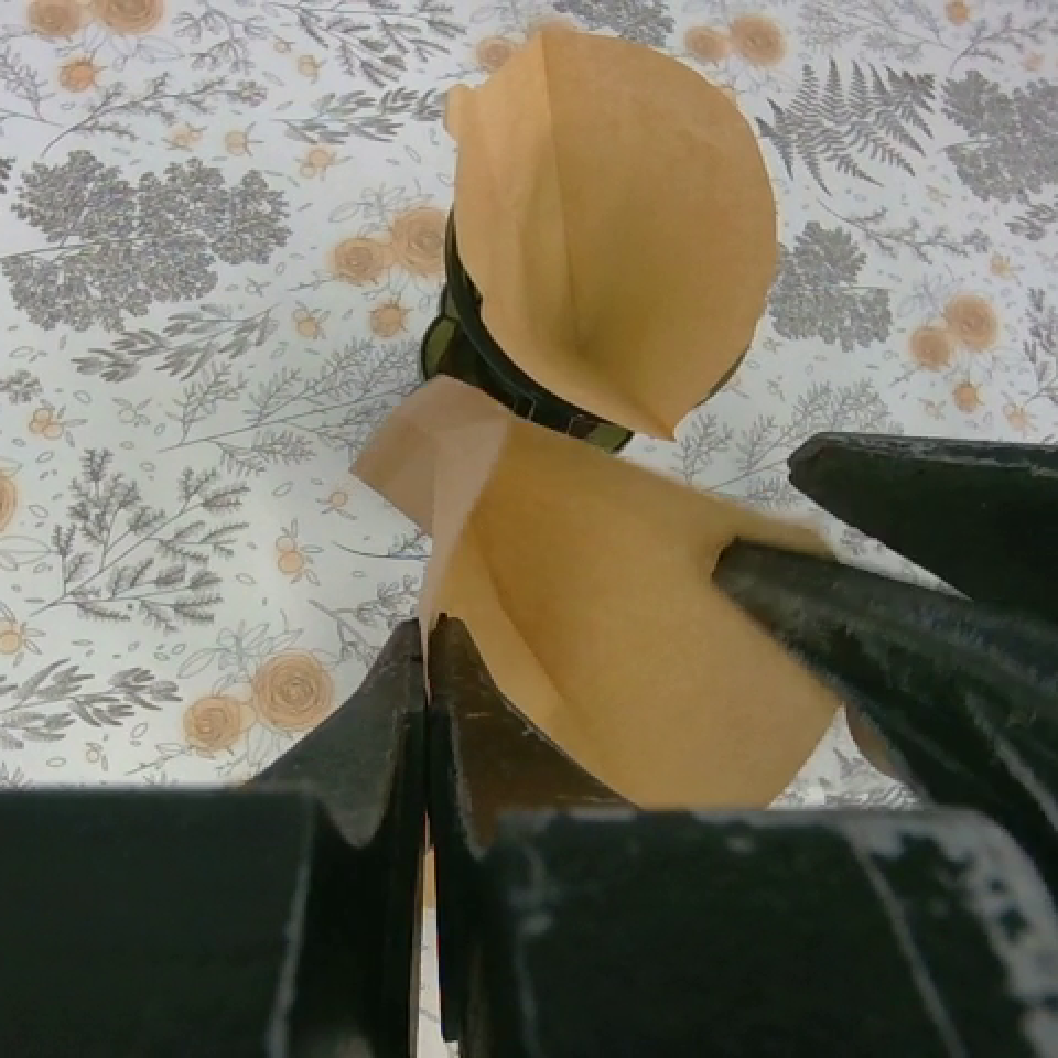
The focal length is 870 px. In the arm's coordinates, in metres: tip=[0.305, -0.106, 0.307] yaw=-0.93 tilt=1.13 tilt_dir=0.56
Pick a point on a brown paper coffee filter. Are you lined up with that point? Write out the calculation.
Brown paper coffee filter: at (616, 208)
Spot straight below the gripper: (329, 722)
Error right in the picture ≈ 0.076 m
Error up in the picture ≈ 0.158 m
Picture right, in the arm's axes = (cos(yaw), sin(yaw)) = (cos(-0.93), sin(-0.93)) = (0.598, -0.802)
Picture up, in the arm's axes = (-sin(yaw), cos(yaw)) = (0.802, 0.598)
Move = error right * picture right + error up * picture up = 0.076 * (0.598, -0.802) + 0.158 * (0.802, 0.598) = (0.172, 0.034) m
Target = tip + move = (0.305, -0.106) + (0.172, 0.034) = (0.477, -0.072) m
Distance to move = sqrt(0.172^2 + 0.034^2) = 0.175 m
Lined up (within 0.02 m)? 0.175 >= 0.02, so no
